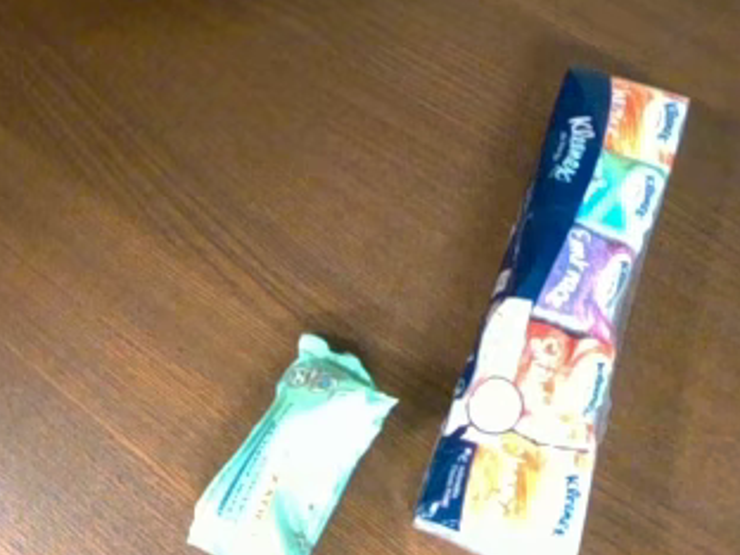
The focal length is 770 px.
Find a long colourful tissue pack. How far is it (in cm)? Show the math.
Location: (506, 492)
Edges: (490, 303), (620, 339)
Span in pixels = sqrt((620 - 490)^2 + (339 - 303)^2) = 135 px
Physical span ≈ 6.6 cm
Depth = focal length * physical span / span in pixels = 770 * 6.6 / 135 = 37.6 cm
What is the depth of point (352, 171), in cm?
49.2
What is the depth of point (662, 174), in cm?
42.3
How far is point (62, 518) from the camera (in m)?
0.400
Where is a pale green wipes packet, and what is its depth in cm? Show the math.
Location: (269, 499)
Edges: (247, 442), (340, 494)
Span in pixels = sqrt((340 - 247)^2 + (494 - 442)^2) = 107 px
Physical span ≈ 5.5 cm
Depth = focal length * physical span / span in pixels = 770 * 5.5 / 107 = 39.6 cm
